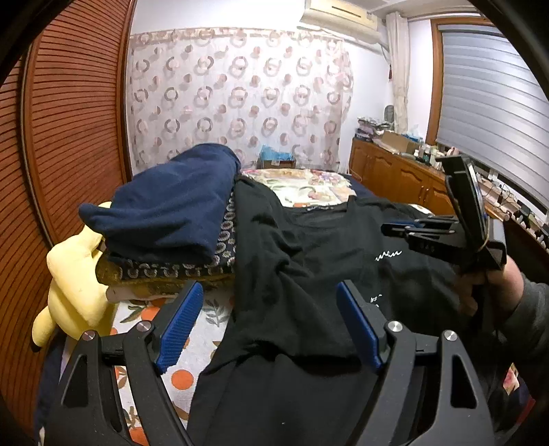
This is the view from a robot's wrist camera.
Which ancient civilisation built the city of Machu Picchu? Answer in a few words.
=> The Inca civilisation
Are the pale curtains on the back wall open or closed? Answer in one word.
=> Closed
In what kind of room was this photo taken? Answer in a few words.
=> A bedroom
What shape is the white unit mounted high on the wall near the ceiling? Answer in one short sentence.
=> It is a long, rounded rectangular box.
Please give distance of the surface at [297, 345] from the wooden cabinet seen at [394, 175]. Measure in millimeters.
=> around 1786 mm
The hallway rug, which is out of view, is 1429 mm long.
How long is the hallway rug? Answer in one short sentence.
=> The hallway rug is 1429 mm long.
